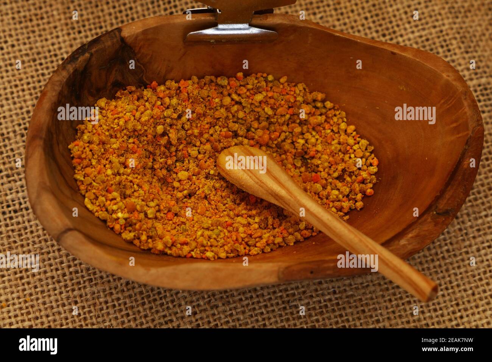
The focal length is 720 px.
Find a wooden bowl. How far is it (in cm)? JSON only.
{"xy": [308, 62], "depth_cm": 26.9}
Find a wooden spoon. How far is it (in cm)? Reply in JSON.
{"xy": [317, 215], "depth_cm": 24.4}
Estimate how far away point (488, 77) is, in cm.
30.8
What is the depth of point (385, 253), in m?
0.229
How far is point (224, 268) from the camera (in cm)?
22.5
